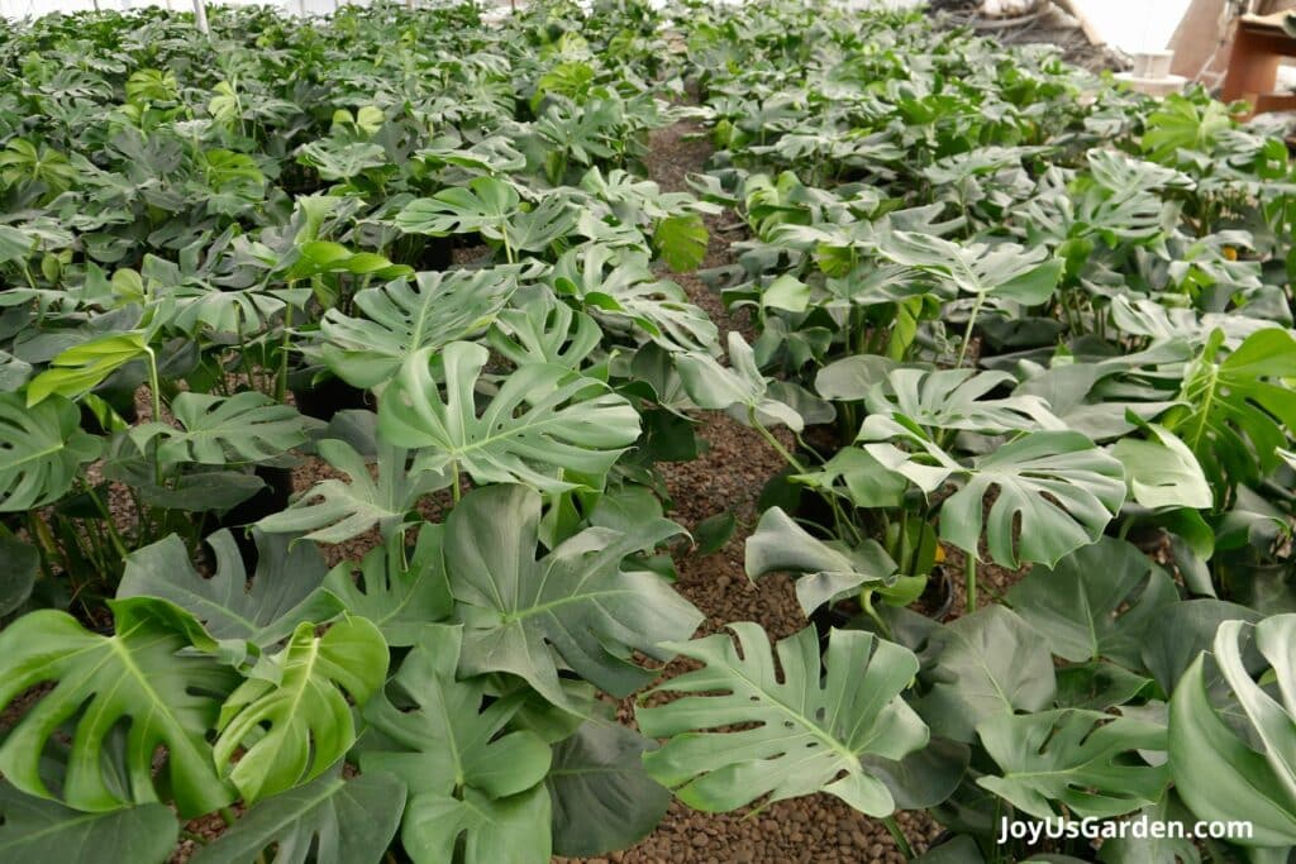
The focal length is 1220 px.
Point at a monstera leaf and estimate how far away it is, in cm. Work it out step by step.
Location: (785, 719)
Edge pixels: (644, 733), (911, 709)
Size in the image = √((911 - 644)² + (733 - 709)²) = 268 px
Real size ≈ 30.8 cm
Distance = focal length × real size / size in the image = 1220 × 30.8 / 268 = 140.2 cm
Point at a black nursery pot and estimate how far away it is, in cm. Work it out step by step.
Location: (255, 511)
Edge pixels: (213, 563), (286, 468)
Size in the image = √((286 - 213)² + (563 - 468)²) = 120 px
Real size ≈ 23.4 cm
Distance = focal length × real size / size in the image = 1220 × 23.4 / 120 = 237.9 cm
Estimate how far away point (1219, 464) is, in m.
1.852
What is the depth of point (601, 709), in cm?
156.3
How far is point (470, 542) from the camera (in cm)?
151.6
